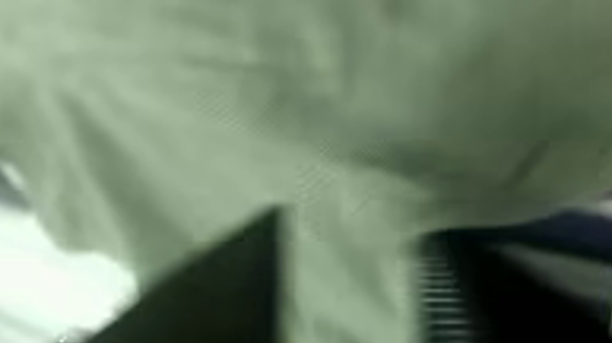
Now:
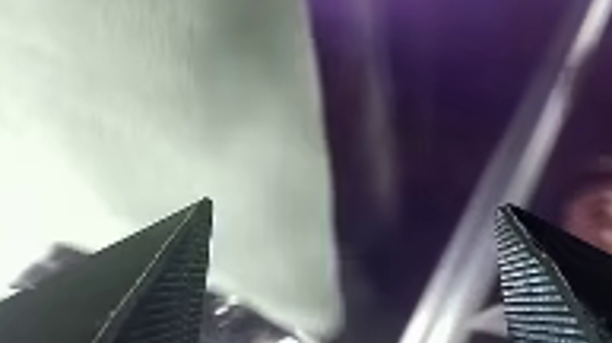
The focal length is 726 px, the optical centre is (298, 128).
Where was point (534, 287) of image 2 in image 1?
moved
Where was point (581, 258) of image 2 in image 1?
on the gripper
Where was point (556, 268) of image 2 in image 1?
on the gripper
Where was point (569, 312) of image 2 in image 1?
on the gripper
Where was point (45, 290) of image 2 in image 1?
on the gripper
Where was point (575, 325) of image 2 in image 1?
on the gripper
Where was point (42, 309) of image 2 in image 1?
on the gripper
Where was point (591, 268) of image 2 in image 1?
on the gripper
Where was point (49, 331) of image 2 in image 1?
on the gripper
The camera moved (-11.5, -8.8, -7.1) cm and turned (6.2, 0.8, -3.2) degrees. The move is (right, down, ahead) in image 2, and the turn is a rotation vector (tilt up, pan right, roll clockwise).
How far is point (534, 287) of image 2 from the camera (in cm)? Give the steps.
Match in image 1: it moved, so can't triangulate
Depth by eye: about 14.7 cm
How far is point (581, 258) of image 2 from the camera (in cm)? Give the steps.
Match in image 1: it moves with the camera, so can't triangulate
Depth by eye: about 13.9 cm
